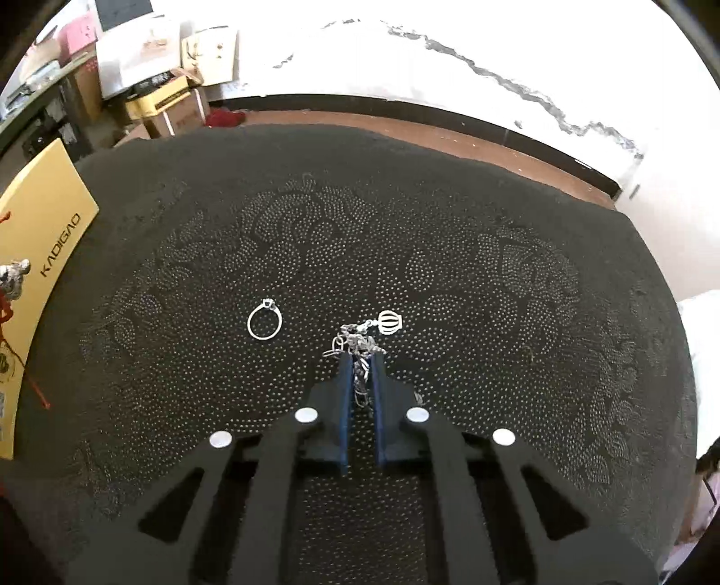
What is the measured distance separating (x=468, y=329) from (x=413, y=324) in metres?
0.030

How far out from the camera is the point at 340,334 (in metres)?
0.135

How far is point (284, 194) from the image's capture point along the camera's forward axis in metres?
0.189

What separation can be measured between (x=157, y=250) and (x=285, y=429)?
173mm

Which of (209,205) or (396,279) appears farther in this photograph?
(209,205)

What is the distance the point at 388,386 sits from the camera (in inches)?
3.77

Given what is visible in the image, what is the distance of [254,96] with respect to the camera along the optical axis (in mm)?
1167

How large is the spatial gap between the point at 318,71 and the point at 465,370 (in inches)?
58.32

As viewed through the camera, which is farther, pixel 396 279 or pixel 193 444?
pixel 396 279

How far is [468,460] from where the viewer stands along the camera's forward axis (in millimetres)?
64

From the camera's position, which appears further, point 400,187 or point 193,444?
point 400,187

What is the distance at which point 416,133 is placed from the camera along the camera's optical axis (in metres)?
1.109

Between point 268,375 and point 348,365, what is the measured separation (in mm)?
44

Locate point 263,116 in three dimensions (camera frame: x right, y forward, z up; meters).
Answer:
(-0.531, 1.204, 0.969)

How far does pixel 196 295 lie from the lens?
0.144 metres

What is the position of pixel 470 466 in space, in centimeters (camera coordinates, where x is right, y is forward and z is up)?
(3.1, 6.4, -4.9)

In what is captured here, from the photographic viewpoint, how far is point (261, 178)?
0.655ft
